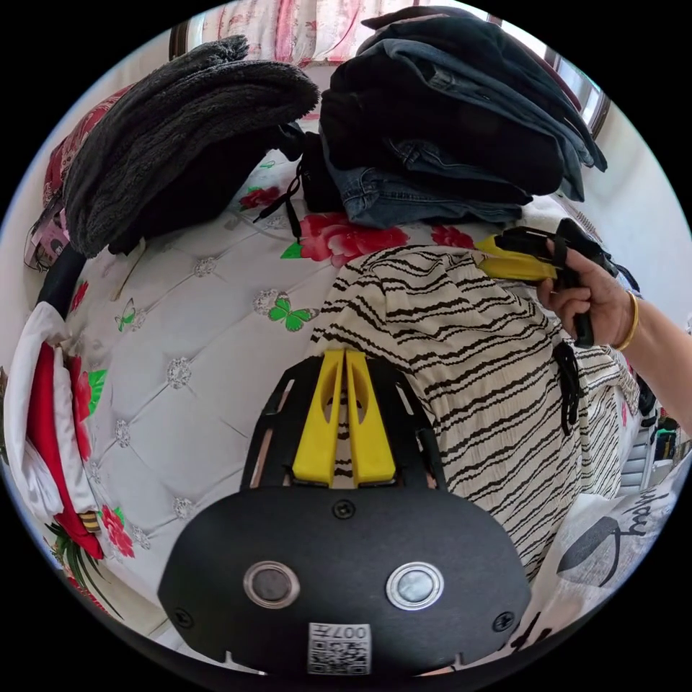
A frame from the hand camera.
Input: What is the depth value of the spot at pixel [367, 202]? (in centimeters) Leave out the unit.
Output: 21.6
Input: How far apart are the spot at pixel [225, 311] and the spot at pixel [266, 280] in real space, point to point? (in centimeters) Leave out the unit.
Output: 5.9
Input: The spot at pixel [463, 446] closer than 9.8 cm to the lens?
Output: no
